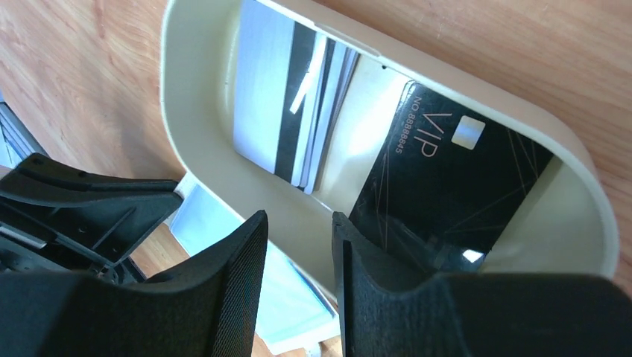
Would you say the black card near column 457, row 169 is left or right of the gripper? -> The answer is right.
